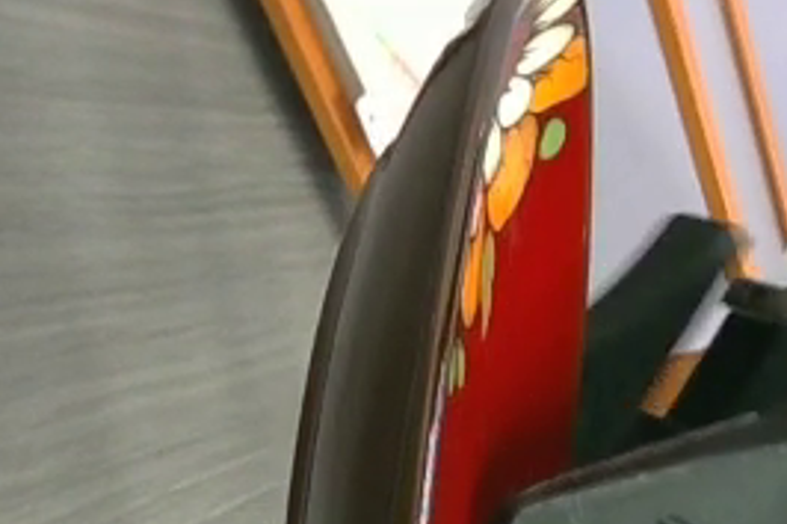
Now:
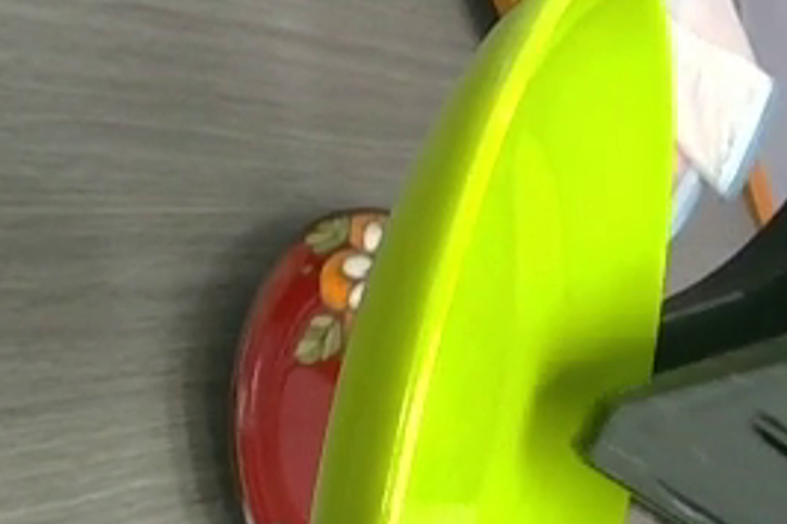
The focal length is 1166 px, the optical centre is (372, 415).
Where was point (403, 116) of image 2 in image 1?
[151, 79]
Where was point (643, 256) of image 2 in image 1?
moved
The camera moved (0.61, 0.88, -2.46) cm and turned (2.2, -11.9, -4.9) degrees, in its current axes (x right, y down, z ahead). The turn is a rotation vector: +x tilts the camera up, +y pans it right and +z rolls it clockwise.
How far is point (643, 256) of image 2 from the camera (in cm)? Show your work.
Match in image 1: it moved, so can't triangulate
Estimated depth ≈ 21.8 cm
